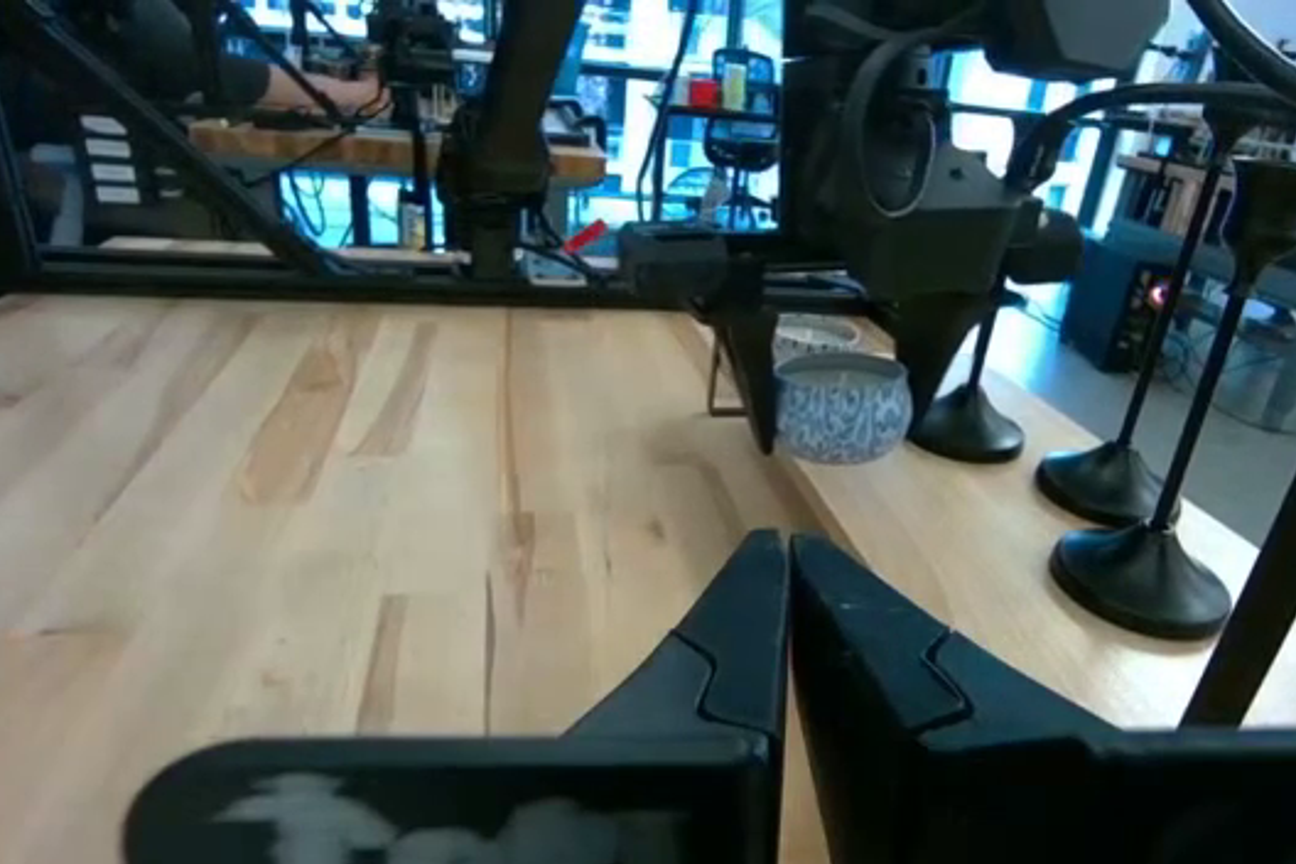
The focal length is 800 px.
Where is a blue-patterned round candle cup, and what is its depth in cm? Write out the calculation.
Location: (835, 403)
Edge pixels: (776, 407), (911, 407)
Size in pixels = 911 − 776 = 135 px
Physical size ≈ 5.5 cm
Distance = focal length × physical size ÷ size in pixels = 800 × 5.5 ÷ 135 = 32.6 cm
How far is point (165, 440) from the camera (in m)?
0.443
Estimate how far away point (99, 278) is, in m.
0.637
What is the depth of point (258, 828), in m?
0.036
